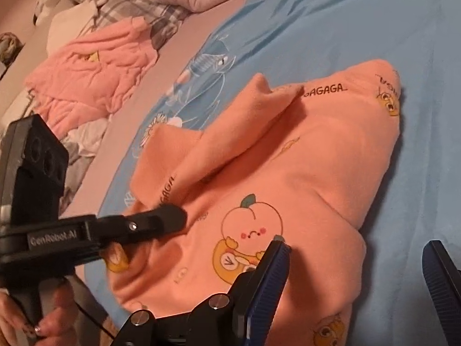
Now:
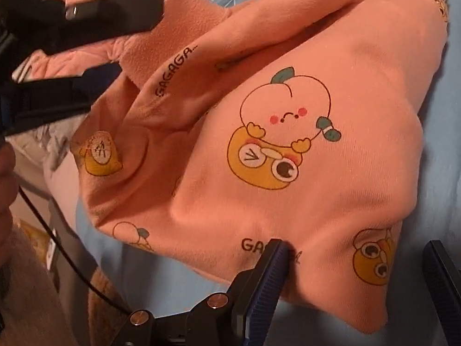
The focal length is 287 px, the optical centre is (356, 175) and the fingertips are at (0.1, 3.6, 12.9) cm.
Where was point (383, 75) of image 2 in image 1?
[321, 199]
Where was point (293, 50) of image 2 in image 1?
[254, 174]
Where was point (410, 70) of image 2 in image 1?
[350, 186]
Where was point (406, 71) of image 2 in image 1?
[345, 188]
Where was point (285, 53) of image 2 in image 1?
[248, 176]
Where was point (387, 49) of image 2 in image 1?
[326, 173]
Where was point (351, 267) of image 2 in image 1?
[312, 343]
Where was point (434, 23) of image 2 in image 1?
[380, 127]
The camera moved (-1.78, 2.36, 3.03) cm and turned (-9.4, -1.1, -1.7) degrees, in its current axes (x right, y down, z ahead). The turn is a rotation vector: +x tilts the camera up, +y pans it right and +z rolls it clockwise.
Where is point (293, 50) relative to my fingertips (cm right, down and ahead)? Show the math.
Same point in image 1: (254, 174)
Lens distortion: too large to triangulate
Depth by eye ~ 11.4 cm
Right of the camera ~ -2.7 cm
Down from the camera ~ -5.4 cm
Offset = (right, down, depth) - fingertips = (-2.7, -5.4, 11.4) - (0.1, 3.6, 12.9) = (-2.8, -9.0, -1.5) cm
Would the fingertips close on that exact spot? no
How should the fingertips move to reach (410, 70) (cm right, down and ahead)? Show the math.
Same point in image 1: (350, 186)
Lens distortion: too large to triangulate
Depth by eye ~ 12.1 cm
Right of the camera ~ 2.4 cm
Down from the camera ~ -4.7 cm
Offset = (right, down, depth) - fingertips = (2.4, -4.7, 12.1) - (0.1, 3.6, 12.9) = (2.3, -8.3, -0.8) cm
Would the fingertips close on that exact spot? no
